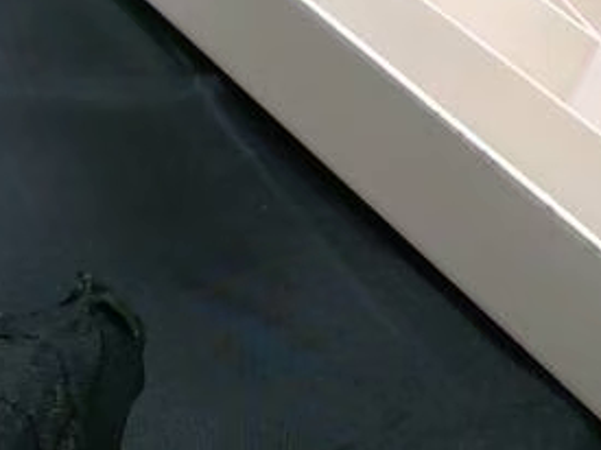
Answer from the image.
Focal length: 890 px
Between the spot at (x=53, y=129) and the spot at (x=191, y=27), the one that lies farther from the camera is the spot at (x=191, y=27).
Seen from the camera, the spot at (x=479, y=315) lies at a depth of 24 cm.
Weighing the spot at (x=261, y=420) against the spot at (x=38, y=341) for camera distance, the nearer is the spot at (x=38, y=341).
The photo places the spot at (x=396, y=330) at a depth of 22 cm.
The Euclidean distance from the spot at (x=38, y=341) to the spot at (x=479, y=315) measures 17 cm.
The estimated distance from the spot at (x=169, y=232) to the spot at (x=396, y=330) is 6 cm.
